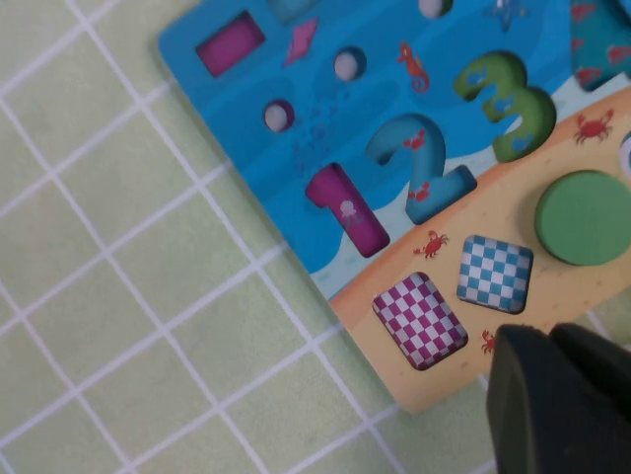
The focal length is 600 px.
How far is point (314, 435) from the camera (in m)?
0.248
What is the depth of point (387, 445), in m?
0.244
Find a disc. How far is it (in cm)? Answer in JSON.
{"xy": [587, 218], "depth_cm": 21.8}
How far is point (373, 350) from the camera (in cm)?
23.7
